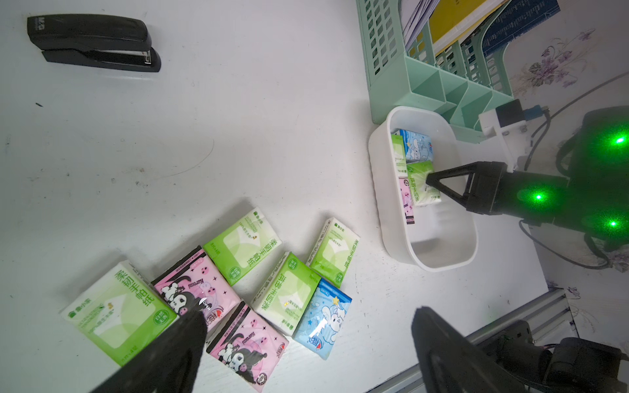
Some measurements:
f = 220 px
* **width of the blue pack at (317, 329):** 0.051 m
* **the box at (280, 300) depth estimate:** 0.256 m
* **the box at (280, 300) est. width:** 0.055 m
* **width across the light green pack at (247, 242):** 0.051 m
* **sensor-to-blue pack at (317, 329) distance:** 0.267 m
